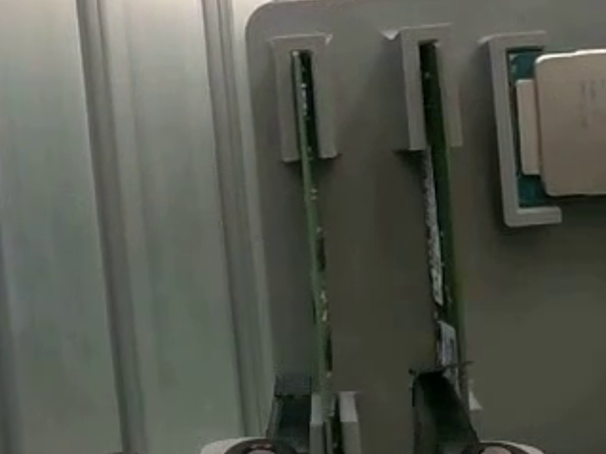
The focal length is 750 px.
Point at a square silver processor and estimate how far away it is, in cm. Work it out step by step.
Position in the image: (595, 95)
Endpoints: (595, 49), (604, 191)
Size in the image = √((604 - 595)² + (191 - 49)²) = 142 px
Physical size ≈ 4.3 cm
Distance from the camera = focal length × physical size / size in the image = 750 × 4.3 / 142 = 22.7 cm
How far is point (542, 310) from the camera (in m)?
0.24
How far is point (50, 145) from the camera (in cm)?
23.9
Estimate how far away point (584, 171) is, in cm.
22.3
